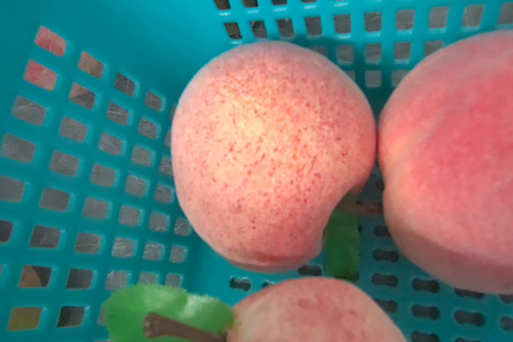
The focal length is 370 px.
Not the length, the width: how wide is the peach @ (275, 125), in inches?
Around 2.2 in across.
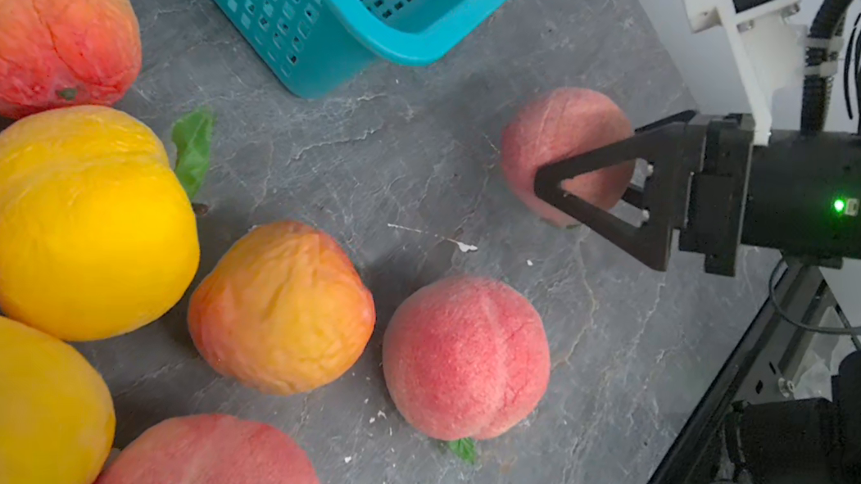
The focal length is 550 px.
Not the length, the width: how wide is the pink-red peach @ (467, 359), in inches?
Around 3.1 in across.
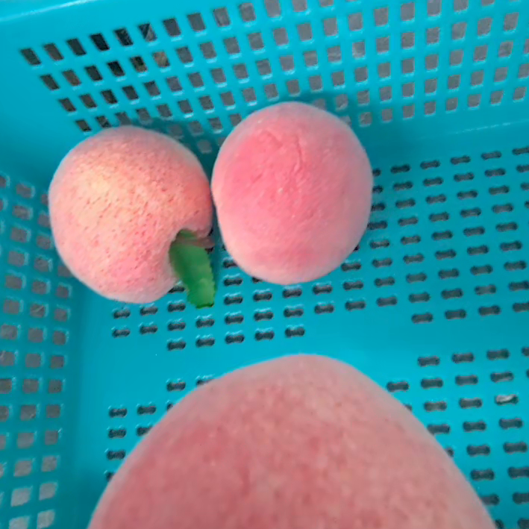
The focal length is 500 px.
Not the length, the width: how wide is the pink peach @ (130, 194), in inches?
Around 2.3 in across.
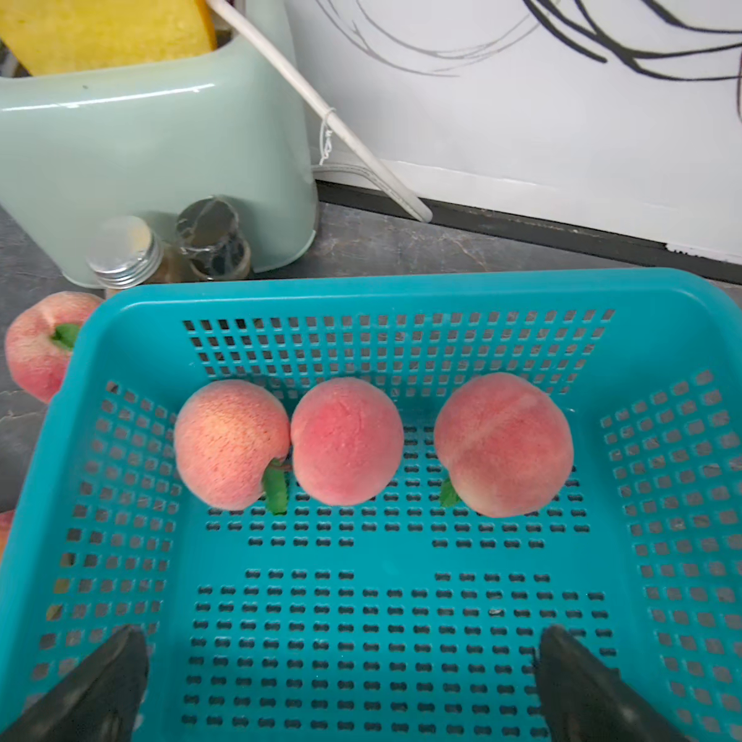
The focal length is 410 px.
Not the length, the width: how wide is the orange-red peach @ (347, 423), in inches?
Around 2.6 in across.
